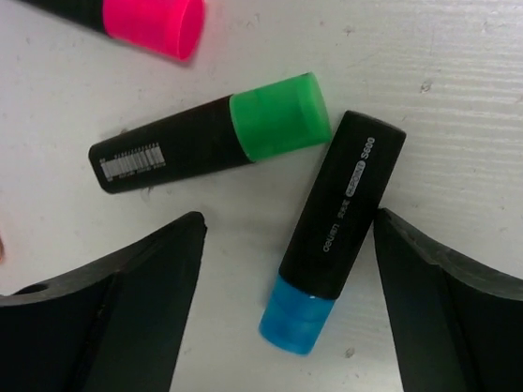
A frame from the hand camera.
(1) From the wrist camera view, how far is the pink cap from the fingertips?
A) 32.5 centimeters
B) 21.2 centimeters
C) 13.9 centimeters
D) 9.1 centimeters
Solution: D
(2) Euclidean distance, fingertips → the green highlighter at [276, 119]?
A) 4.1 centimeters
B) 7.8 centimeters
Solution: A
